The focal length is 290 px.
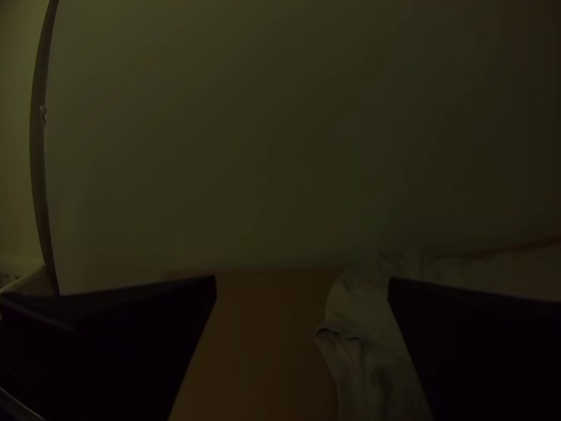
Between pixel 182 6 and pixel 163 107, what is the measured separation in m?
0.226

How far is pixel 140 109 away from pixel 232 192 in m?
0.260

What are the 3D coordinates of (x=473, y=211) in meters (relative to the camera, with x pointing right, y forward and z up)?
(0.455, 0.578, -0.004)

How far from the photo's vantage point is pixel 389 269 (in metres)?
0.497

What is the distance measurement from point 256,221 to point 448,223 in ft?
1.408

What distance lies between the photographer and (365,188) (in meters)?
0.564

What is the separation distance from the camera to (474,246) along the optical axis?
0.564 metres

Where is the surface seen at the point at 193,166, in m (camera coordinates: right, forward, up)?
(-0.171, 0.545, 0.085)

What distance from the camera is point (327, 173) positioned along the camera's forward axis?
555 millimetres

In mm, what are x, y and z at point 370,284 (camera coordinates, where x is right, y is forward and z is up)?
(142, 438, -118)

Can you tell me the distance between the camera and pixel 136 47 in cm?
48.7

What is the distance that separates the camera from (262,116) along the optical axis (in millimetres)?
528

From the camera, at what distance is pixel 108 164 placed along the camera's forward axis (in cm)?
53.9

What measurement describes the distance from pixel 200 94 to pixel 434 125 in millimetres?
481

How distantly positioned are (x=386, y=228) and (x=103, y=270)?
2.144 feet

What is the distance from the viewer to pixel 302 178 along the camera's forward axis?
0.557m

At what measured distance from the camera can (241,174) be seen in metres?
0.552

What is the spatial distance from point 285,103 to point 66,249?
62.5 cm
